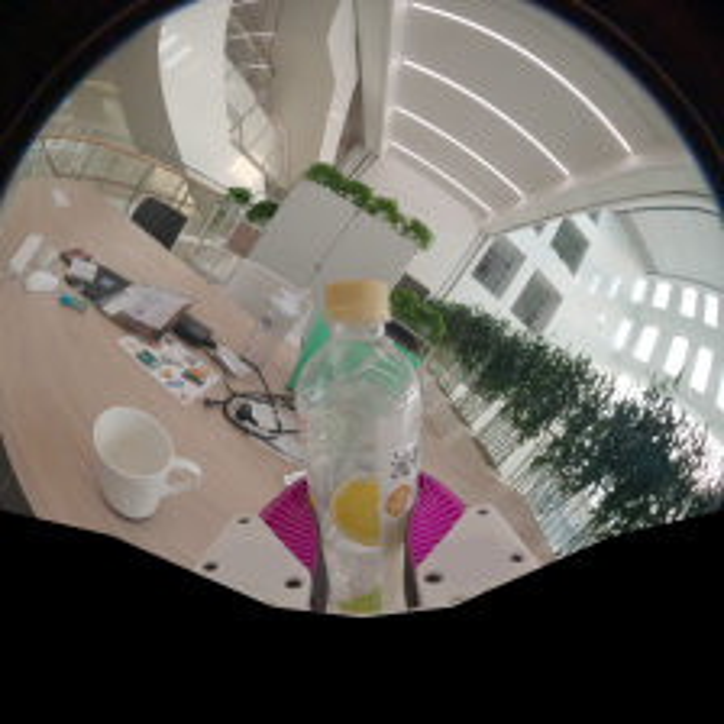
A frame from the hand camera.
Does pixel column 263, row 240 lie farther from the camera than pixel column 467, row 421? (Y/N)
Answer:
N.
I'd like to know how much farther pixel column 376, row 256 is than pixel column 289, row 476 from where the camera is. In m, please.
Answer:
2.45
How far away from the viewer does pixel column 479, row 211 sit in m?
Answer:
7.03
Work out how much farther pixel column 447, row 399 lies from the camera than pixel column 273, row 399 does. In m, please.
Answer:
3.37
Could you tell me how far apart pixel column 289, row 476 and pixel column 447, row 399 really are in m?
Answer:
3.81
